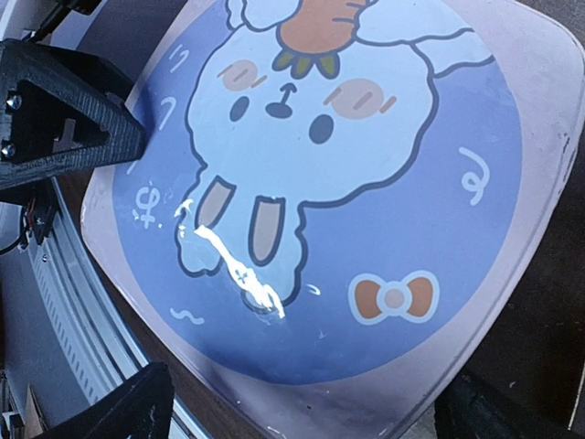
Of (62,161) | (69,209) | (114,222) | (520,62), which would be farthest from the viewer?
(69,209)

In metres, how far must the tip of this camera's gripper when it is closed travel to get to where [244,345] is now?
0.023

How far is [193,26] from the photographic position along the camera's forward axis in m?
0.123

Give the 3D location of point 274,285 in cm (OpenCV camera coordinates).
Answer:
(-0.7, 2.0, 9.1)

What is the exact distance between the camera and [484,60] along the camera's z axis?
0.073 meters

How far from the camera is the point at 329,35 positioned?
9.3 cm

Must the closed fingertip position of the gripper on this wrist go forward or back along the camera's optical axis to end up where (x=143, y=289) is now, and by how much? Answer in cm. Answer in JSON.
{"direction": "forward", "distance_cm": 2.4}

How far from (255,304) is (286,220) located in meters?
0.027

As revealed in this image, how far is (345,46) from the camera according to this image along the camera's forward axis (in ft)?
0.296

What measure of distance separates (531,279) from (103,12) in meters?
0.605

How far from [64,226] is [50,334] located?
13.9 cm

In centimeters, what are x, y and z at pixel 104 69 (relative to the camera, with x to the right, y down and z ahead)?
(-12.4, -9.5, 15.8)

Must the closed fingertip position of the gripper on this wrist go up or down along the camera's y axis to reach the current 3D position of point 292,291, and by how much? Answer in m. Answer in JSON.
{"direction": "up", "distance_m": 0.033}

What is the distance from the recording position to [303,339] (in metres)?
0.086

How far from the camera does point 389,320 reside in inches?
3.07

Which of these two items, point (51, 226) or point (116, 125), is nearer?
point (116, 125)

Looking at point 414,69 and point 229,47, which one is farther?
point 229,47

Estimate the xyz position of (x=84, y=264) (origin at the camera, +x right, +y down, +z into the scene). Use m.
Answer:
(-0.208, 0.046, 0.252)

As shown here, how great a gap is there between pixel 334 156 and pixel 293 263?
0.108 feet

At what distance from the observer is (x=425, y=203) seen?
3.02 inches

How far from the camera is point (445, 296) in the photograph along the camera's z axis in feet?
0.242

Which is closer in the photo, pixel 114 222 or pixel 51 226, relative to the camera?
pixel 114 222

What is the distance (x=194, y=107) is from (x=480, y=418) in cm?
14.2

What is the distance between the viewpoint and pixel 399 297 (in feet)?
0.254

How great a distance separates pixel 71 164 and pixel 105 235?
4.0 cm

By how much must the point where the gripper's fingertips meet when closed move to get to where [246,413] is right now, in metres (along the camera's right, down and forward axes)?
(-0.019, 0.014, 0.001)

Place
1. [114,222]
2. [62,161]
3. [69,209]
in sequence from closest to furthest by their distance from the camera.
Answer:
[62,161] → [114,222] → [69,209]
